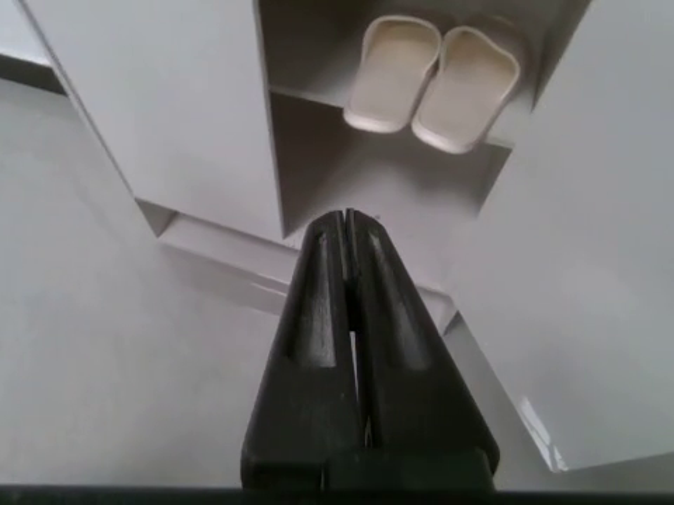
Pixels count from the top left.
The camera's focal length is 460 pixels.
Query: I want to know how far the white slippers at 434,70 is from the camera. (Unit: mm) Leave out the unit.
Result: 570
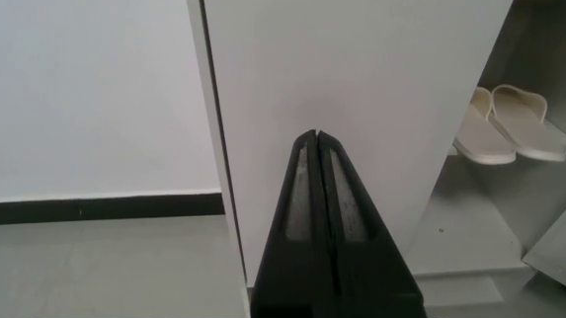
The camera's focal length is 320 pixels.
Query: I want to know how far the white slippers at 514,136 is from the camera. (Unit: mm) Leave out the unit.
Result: 475
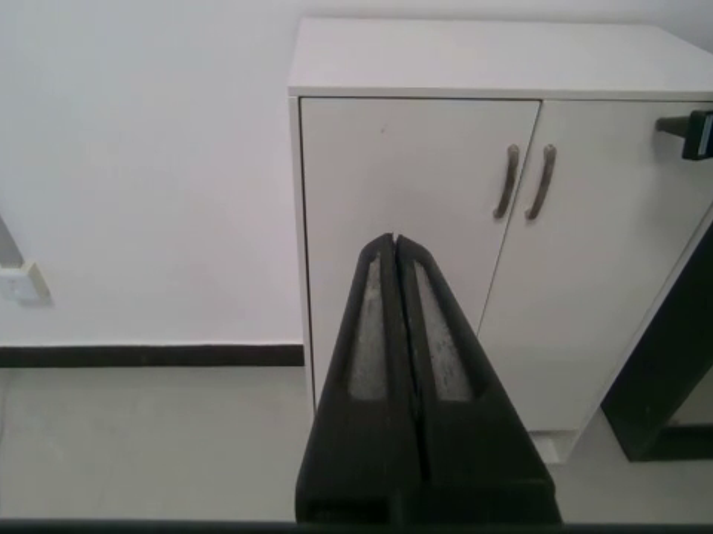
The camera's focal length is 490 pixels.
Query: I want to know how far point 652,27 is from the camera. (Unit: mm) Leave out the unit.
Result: 789
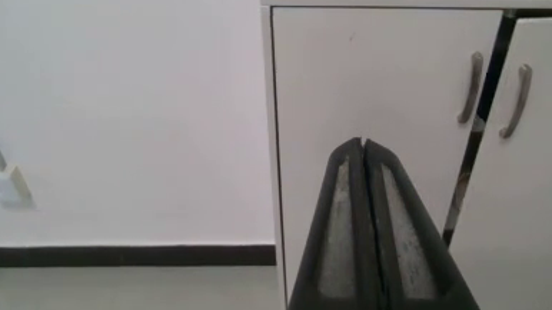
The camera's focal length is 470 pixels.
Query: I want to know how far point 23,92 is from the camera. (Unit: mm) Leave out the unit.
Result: 1005
